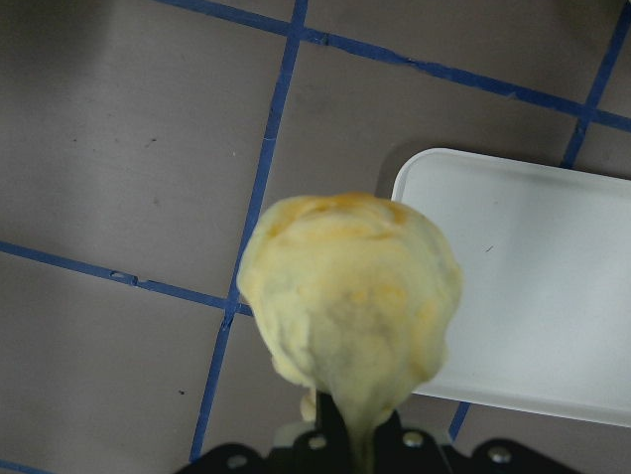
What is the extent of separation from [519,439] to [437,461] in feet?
1.319

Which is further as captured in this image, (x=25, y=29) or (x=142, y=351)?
(x=142, y=351)

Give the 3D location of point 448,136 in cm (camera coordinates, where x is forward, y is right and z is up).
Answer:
(36.7, 10.6, 8.0)

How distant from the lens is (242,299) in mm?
414

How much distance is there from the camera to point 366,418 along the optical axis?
0.411 ft

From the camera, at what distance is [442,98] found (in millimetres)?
359

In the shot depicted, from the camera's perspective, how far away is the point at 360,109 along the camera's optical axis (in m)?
0.365

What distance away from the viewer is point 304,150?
0.375m

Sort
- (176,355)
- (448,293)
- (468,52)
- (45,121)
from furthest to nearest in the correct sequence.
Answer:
(176,355)
(45,121)
(468,52)
(448,293)

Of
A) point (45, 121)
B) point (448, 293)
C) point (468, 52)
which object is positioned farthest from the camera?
point (45, 121)

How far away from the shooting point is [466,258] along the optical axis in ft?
1.284

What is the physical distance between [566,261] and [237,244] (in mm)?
280

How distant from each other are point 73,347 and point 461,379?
1.192 feet

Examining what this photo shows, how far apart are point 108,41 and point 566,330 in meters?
0.451

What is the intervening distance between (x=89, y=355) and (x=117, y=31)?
0.289m

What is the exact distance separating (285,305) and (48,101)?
339 millimetres

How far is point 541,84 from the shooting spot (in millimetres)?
353

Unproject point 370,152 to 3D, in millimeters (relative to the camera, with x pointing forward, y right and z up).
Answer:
(373, 45, 68)

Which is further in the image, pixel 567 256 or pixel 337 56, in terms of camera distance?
pixel 567 256

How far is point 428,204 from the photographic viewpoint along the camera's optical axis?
38.0 cm

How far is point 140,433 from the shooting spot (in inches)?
18.11

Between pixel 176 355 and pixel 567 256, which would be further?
pixel 176 355

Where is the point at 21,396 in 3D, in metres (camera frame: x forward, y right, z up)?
(0.455, -0.291, -0.158)
